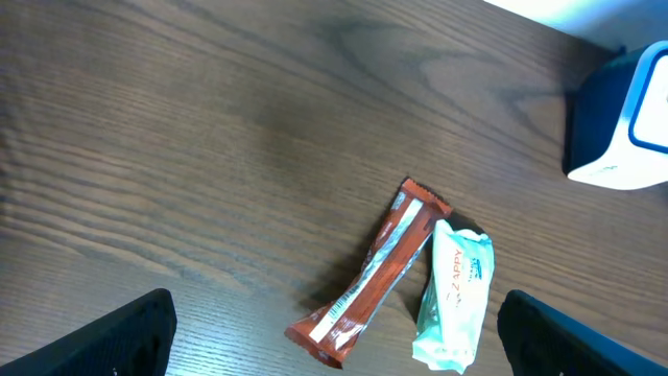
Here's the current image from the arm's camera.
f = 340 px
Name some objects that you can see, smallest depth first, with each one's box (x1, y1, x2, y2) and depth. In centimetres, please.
brown snack bar: [285, 179, 452, 369], 25.3 cm
light blue wrapped candy: [413, 219, 494, 374], 26.7 cm
blue and white box: [565, 41, 668, 190], 29.9 cm
white object: [568, 41, 668, 190], 30.3 cm

